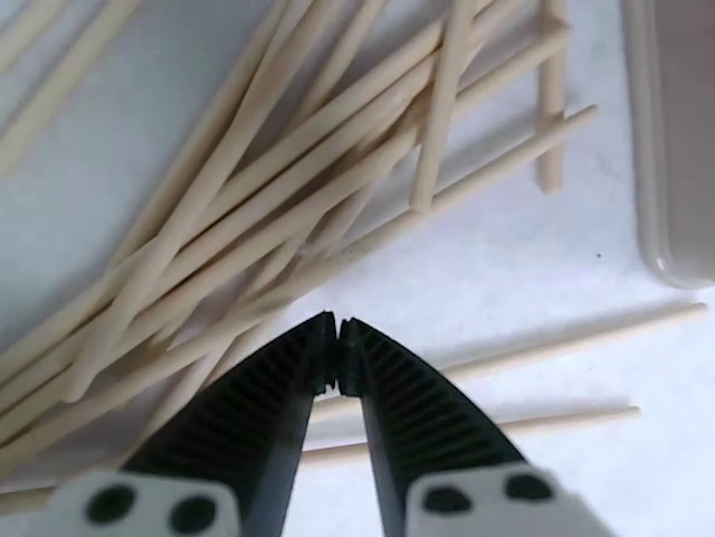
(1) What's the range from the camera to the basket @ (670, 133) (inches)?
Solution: 5.6 in
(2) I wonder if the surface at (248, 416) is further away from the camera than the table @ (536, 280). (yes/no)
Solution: no
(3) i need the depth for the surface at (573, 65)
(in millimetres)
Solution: 144 mm
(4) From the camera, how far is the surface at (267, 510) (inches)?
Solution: 3.3 in
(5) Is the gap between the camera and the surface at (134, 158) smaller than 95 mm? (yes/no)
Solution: no
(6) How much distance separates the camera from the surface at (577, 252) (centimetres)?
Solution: 15.3 cm
